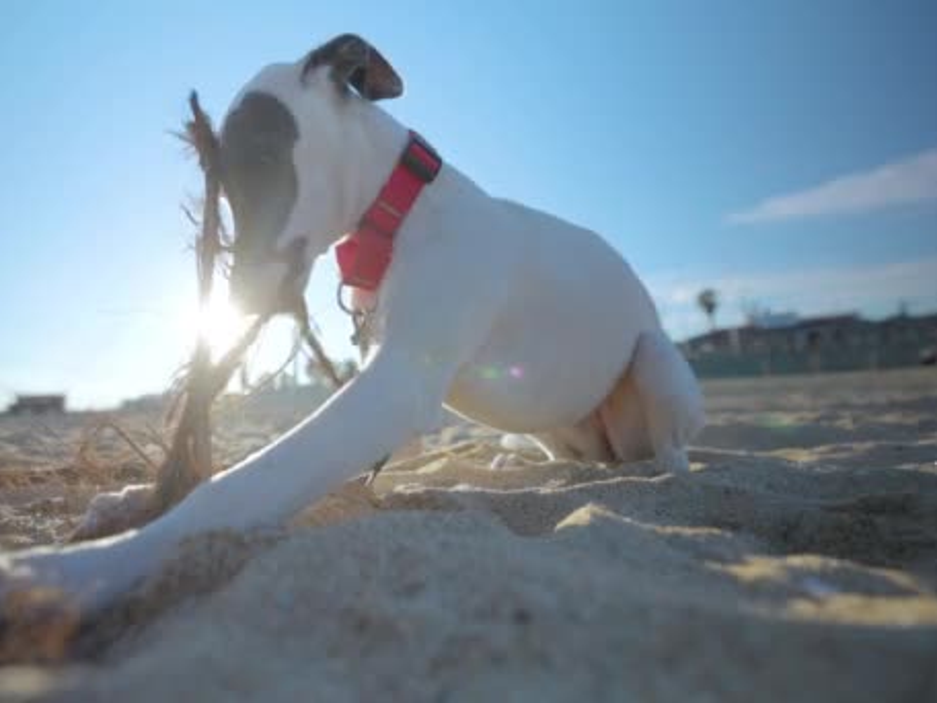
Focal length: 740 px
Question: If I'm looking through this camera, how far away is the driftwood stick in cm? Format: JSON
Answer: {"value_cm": 55.2}

